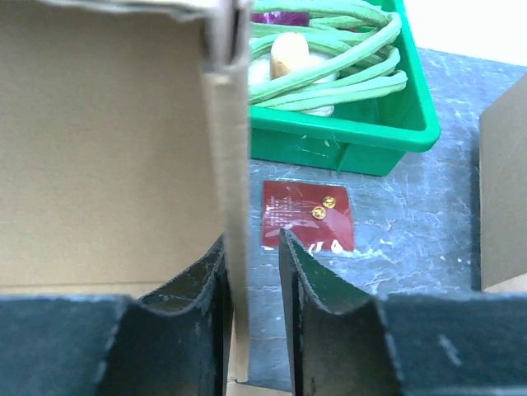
Input: With the small red card at <324, 228> as the fixed target, is the paper box at <504, 121> moved down or up in the image?
Output: Down.
Input: Going by the photo, to move the paper box at <504, 121> to where the small red card at <324, 228> is, would you go right or left?
Output: Left.
